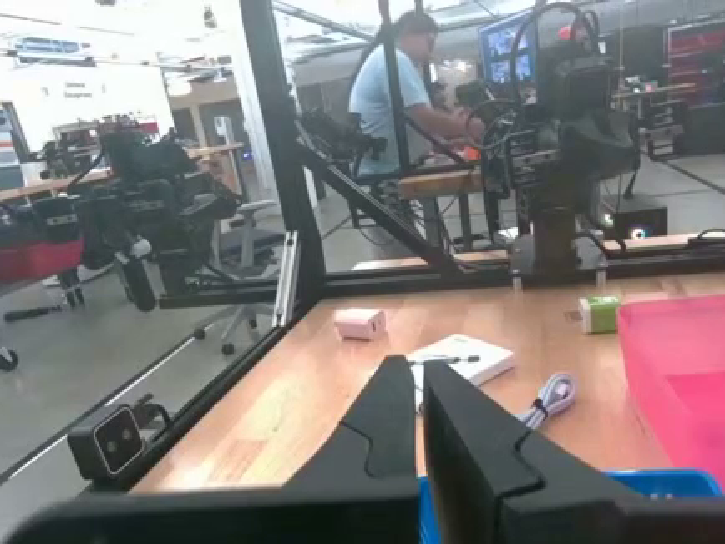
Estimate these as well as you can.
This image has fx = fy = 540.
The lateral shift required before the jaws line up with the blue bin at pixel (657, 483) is 13 cm to the right.
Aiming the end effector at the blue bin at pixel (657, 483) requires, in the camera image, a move down.
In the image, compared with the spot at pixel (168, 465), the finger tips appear higher.
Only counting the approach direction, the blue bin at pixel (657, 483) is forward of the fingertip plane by 13 cm.
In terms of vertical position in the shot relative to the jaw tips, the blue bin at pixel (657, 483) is further down.
